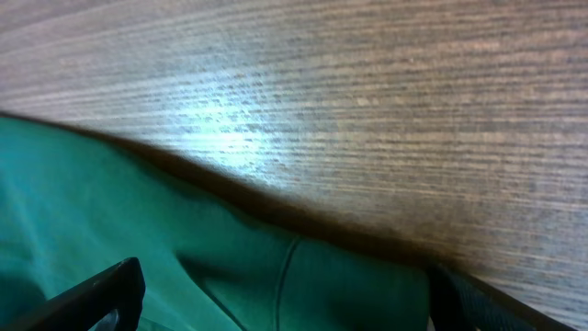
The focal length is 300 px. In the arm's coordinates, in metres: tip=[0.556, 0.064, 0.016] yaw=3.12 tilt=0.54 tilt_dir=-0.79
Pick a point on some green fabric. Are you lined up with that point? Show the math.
Green fabric: at (240, 276)
Spot straight below the gripper: (303, 261)
Error right in the image ≈ -0.026 m
Error up in the image ≈ -0.010 m
Image right, in the arm's axes = (cos(yaw), sin(yaw)) = (cos(3.12), sin(3.12)) = (-1.000, 0.022)
Image up, in the arm's axes = (-sin(yaw), cos(yaw)) = (-0.022, -1.000)
Move = error right × image right + error up × image up = -0.026 × (-1.000, 0.022) + (-0.010) × (-0.022, -1.000) = (0.026, 0.009) m
Target = tip + move = (0.556, 0.064) + (0.026, 0.009) = (0.582, 0.073) m
Length of the move = √(0.026² + 0.009²) = 0.028 m
Lined up (within 0.02 m)? 0.028 ≥ 0.02, so no
